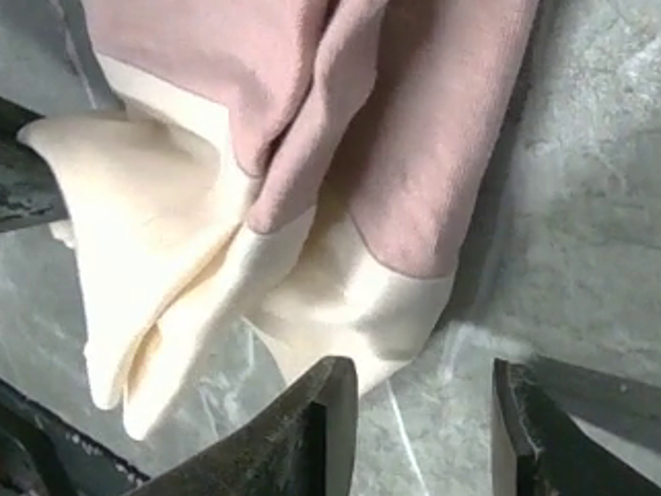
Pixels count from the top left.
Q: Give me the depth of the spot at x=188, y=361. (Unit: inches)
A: 6.2 inches
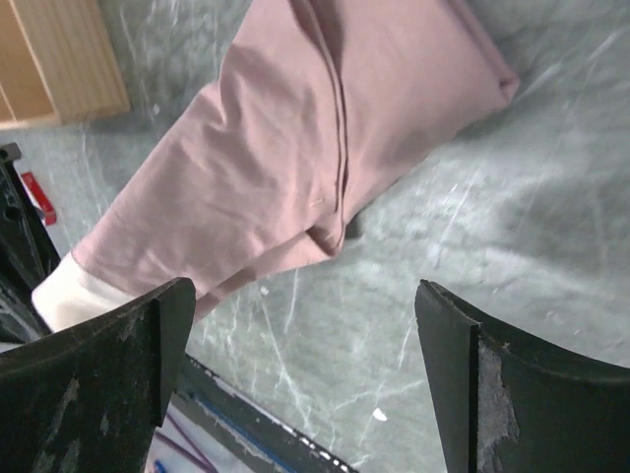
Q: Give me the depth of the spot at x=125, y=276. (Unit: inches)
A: 7.7 inches
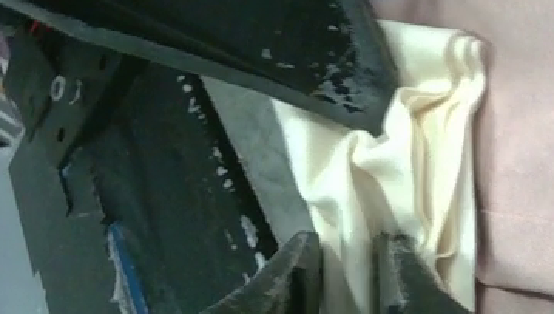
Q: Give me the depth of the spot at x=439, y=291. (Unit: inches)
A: 4.1 inches
